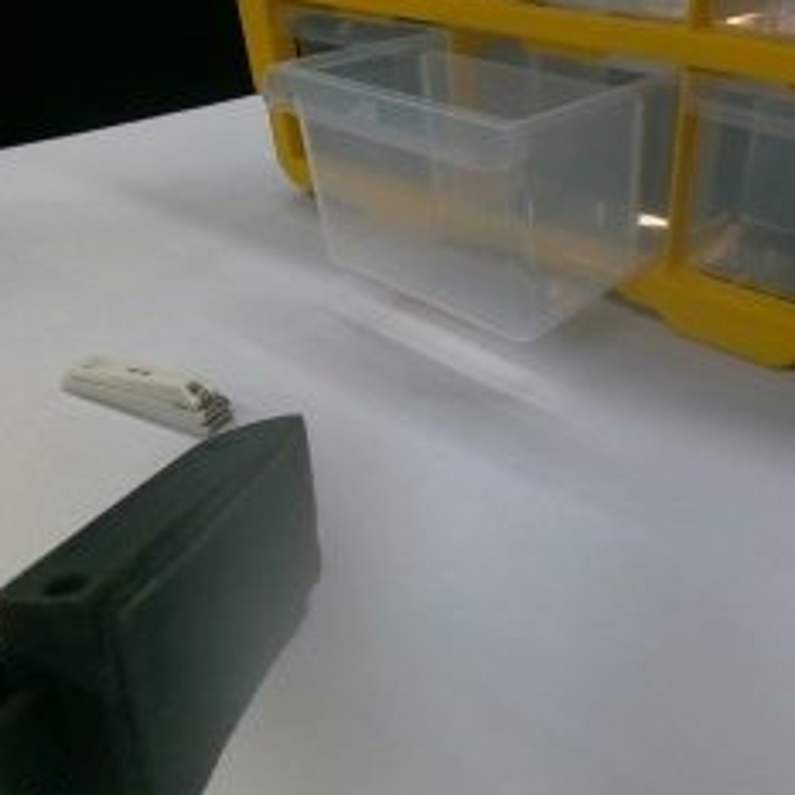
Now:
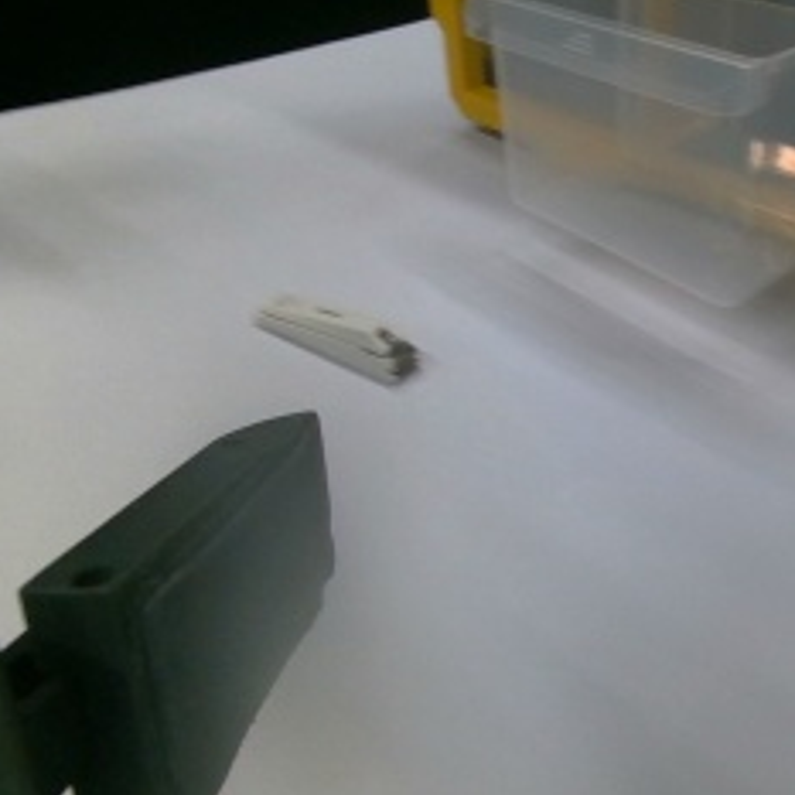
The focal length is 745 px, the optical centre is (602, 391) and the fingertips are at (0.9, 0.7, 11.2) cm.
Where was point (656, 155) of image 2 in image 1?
[470, 211]
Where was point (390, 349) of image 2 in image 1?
[201, 402]
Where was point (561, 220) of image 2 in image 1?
[376, 273]
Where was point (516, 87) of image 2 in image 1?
[322, 152]
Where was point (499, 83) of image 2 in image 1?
[307, 149]
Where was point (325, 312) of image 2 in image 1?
[134, 371]
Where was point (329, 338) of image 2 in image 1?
[138, 396]
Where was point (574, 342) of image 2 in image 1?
[391, 386]
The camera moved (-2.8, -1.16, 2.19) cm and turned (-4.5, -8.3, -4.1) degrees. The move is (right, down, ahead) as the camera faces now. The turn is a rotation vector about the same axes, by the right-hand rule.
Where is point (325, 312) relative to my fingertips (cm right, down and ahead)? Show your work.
In image 1: (134, 371)
Lens distortion: too large to triangulate
Depth by eye ≈ 26.1 cm
Right of the camera = (x - centre x) × depth / focal length = (325 - 602) × 26.1 / 745 = -9.7 cm
Down from the camera = (y - centre y) × depth / focal length = (312 - 391) × 26.1 / 745 = -2.8 cm
From the fingertips = (right, down, depth) - fingertips = (-9.7, -2.8, 26.1) - (0.9, 0.7, 11.2) = (-10.6, -3.5, 14.9) cm
Between the fingers? no
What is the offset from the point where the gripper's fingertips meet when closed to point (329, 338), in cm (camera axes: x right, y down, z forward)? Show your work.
In image 1: (138, 396)
Lens distortion: small
With the camera's turn undone = (138, 396) rotated by (4.5, 8.3, 4.1) degrees = (277, 312)
Parallax in x = 277 - 329 = -52 px
Pixels from centre = 277 - 602 = -325 px
Depth = (focal length × move right - pixels from centre × move ahead) / parallax = (745 × (-2.8) - (-325) × 2.19) / (-52) = (-2086 - (-711.75)) / (-52) = -1374.25 / (-52) = 26.4 cm
Right of the camera = (x - centre x) × depth / focal length = (329 - 602) × 26.4 / 745 = -9.7 cm
Down from the camera = (y - centre y) × depth / focal length = (338 - 391) × 26.4 / 745 = -1.9 cm
From the fingertips = (right, down, depth) - fingertips = (-9.7, -1.9, 26.4) - (0.9, 0.7, 11.2) = (-10.6, -2.6, 15.2) cm
Between the fingers? no
